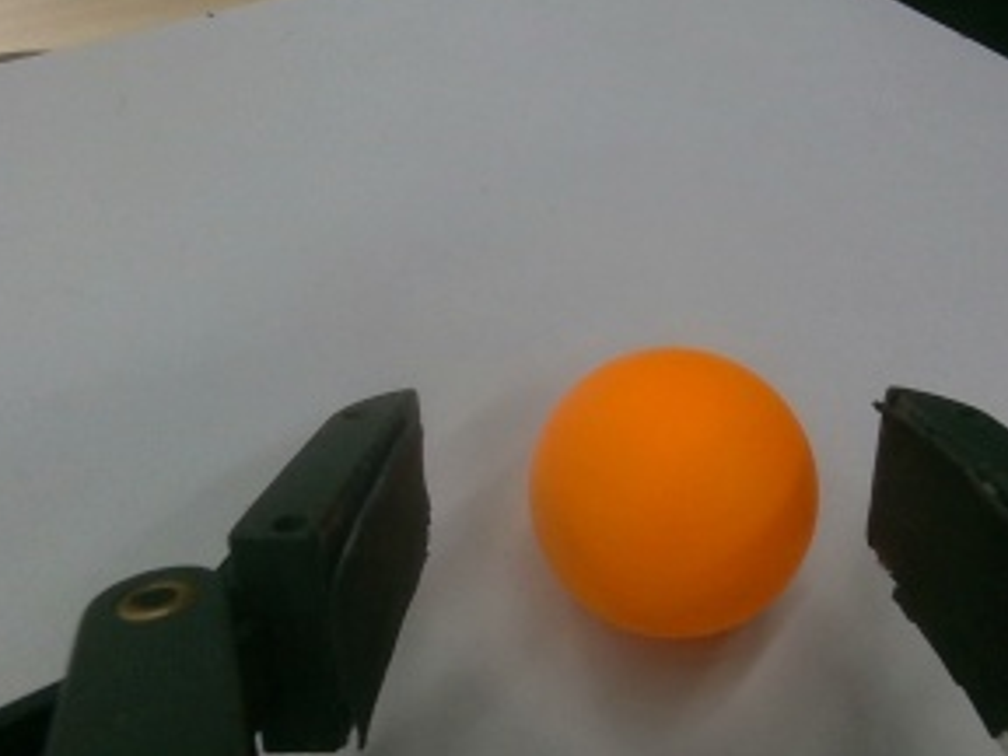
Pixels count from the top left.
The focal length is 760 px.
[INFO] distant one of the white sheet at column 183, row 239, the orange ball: the white sheet
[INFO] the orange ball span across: 3.7 cm
